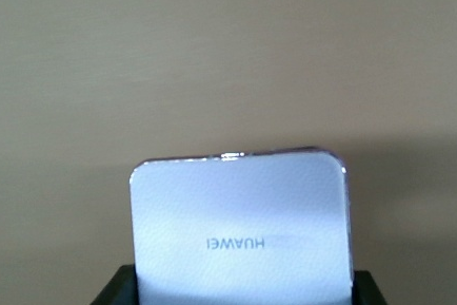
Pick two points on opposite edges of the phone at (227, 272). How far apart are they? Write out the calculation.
Physical size ≈ 7.2 cm
Edges: (137, 278), (352, 264)
Size in pixels = sqrt((352 - 137)^2 + (278 - 264)^2) = 215 px
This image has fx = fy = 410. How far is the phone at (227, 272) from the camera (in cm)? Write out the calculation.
Distance = focal length * physical size / size in pixels = 410 * 7.2 / 215 = 13.7 cm
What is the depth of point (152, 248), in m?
0.135
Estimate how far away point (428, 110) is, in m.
0.205
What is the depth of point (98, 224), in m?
0.210
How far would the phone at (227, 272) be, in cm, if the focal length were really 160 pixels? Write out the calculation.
Distance = focal length * physical size / size in pixels = 160 * 7.2 / 215 = 5.4 cm
